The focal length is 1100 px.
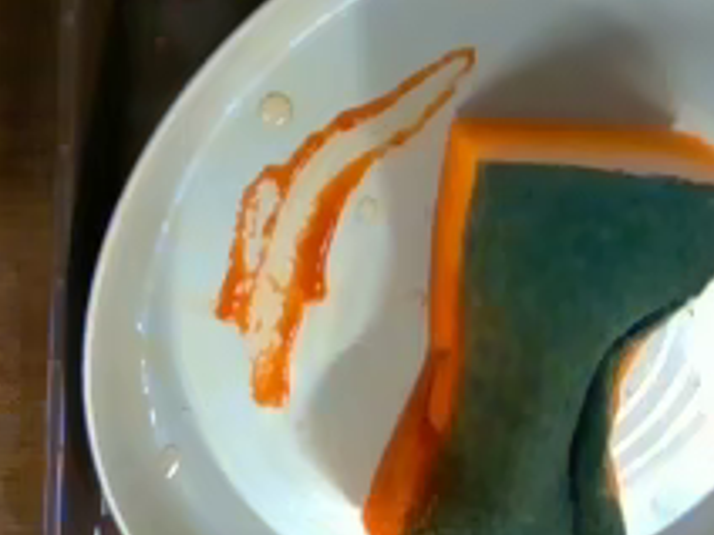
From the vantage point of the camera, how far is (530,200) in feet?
0.71

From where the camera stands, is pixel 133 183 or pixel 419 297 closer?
pixel 133 183

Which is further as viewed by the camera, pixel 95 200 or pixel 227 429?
pixel 227 429

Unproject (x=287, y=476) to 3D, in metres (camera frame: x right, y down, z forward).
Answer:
(-0.016, 0.048, 0.251)

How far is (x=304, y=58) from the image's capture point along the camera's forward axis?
222 mm

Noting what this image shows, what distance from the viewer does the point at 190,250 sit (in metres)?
0.23

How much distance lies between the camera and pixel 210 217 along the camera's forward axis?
226mm

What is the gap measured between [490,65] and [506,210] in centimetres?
3.3

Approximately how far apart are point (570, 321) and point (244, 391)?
69mm

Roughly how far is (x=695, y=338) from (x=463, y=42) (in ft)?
0.29

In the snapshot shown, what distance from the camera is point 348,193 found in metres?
0.23

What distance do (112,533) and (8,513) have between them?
2.5 cm

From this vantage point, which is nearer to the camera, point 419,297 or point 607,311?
point 607,311

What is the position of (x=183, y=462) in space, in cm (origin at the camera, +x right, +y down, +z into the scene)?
(-3.9, 4.3, 23.9)

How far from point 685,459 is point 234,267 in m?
0.12

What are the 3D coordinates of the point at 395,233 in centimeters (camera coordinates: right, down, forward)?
(0.7, -0.7, 23.9)

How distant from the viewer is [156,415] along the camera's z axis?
0.763ft

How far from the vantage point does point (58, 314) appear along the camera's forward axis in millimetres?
224

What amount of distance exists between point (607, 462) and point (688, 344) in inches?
1.64

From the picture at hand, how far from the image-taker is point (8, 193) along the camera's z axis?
0.22 meters

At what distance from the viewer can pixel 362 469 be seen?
255 mm
